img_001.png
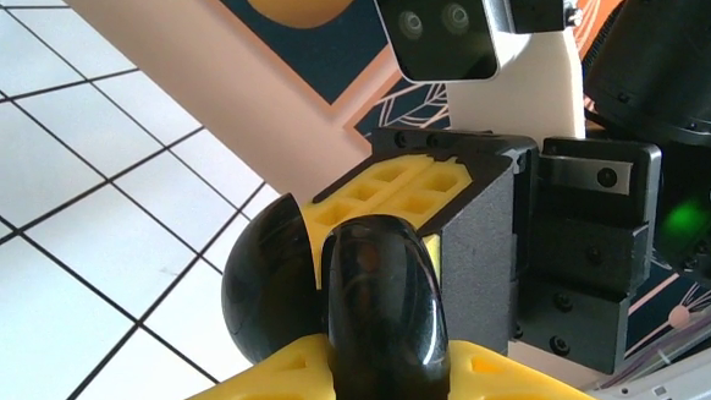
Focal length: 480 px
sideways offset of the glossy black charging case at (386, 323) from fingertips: left: 0.1 centimetres
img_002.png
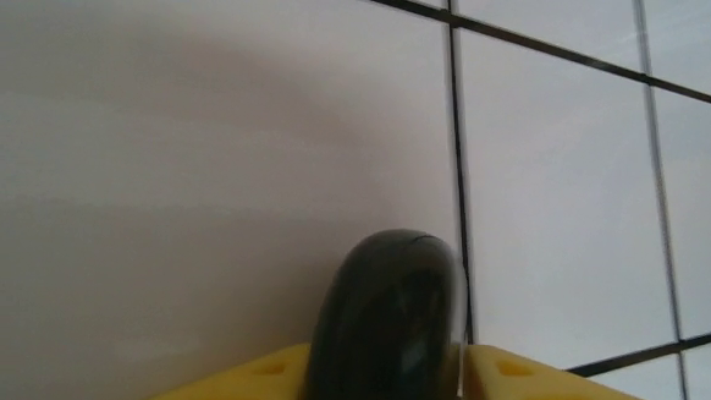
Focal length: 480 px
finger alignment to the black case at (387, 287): left: 0.1 centimetres / up: 2.2 centimetres
